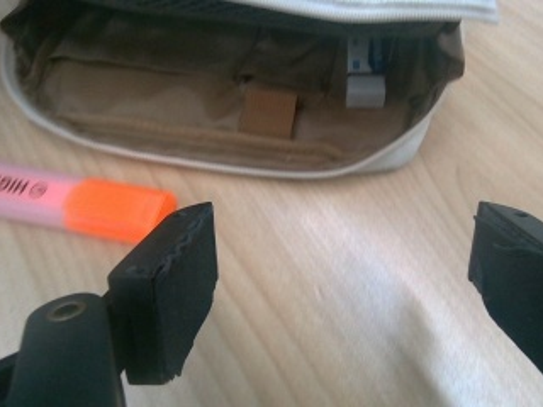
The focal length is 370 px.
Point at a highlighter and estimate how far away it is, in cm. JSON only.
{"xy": [95, 207], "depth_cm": 15.4}
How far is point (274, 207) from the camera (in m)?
0.164
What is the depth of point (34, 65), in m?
0.193
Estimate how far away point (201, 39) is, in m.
0.199
